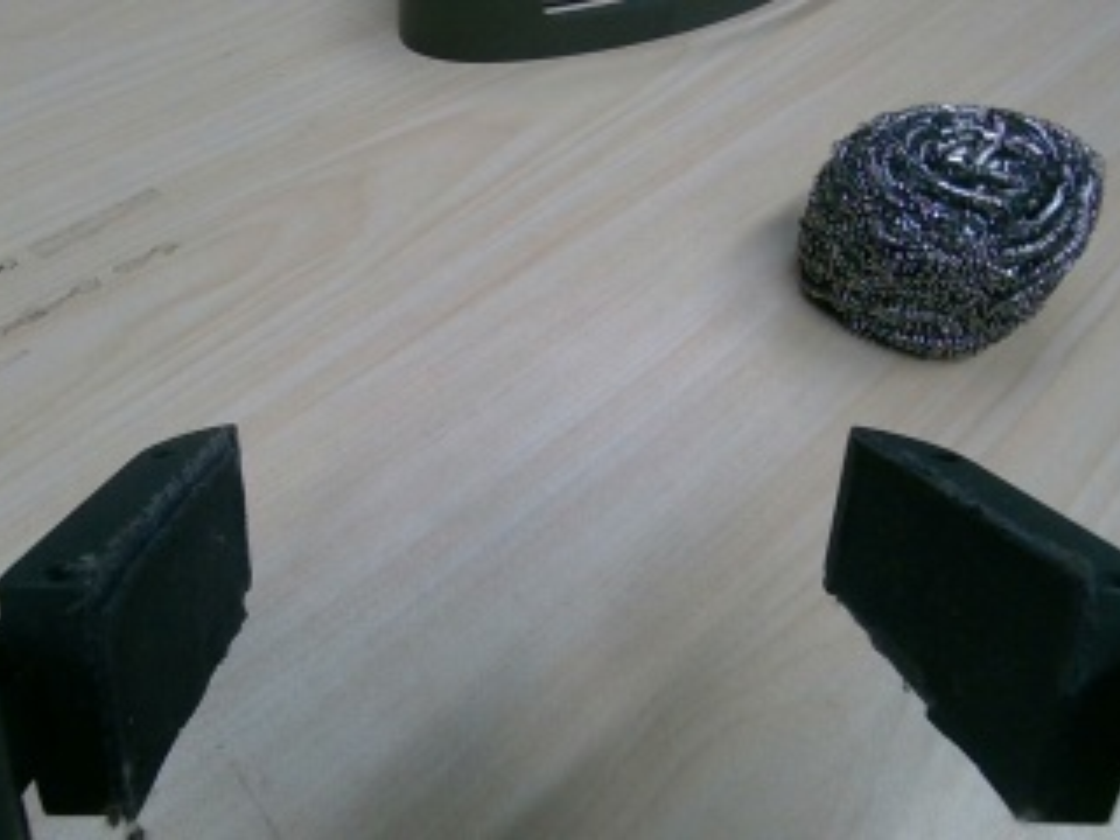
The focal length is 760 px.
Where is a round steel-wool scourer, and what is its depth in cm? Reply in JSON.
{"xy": [953, 201], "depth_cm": 15.9}
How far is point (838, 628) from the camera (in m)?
0.146
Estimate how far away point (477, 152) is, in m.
0.236
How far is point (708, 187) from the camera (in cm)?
22.3
